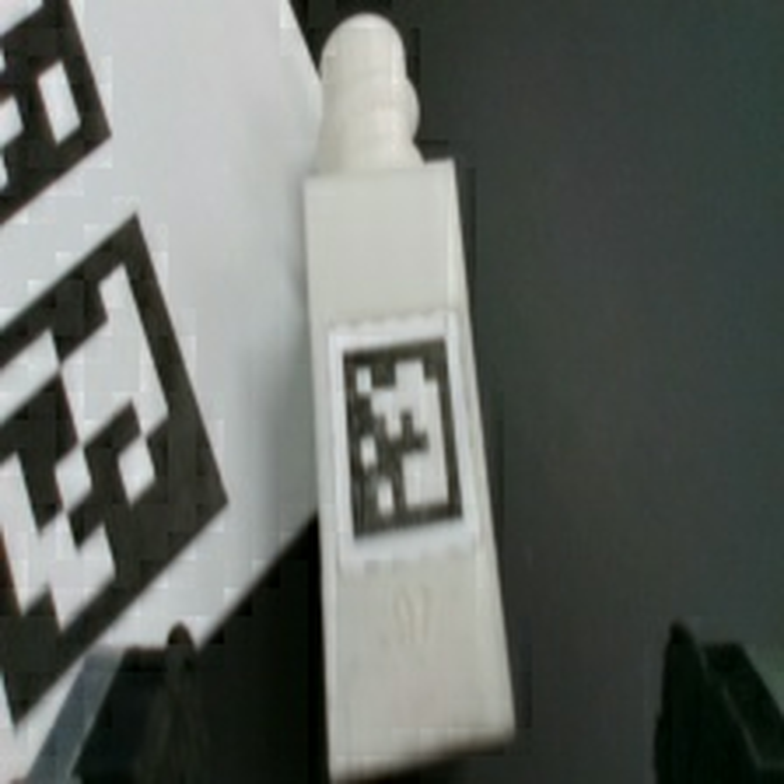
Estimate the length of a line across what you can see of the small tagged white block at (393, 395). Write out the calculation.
Physical span ~ 2.9 cm
Endpoints: (317, 399), (474, 391)
Span in the image = sqrt((474 - 317)**2 + (399 - 391)**2) = 157 px
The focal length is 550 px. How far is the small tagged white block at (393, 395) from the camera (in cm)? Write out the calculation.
Depth = focal length * physical span / span in the image = 550 * 2.9 / 157 = 10.2 cm
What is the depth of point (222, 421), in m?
0.129
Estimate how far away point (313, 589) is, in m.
0.123
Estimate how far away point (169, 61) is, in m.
0.146
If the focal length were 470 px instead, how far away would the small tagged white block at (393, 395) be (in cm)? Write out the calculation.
Depth = focal length * physical span / span in the image = 470 * 2.9 / 157 = 8.7 cm
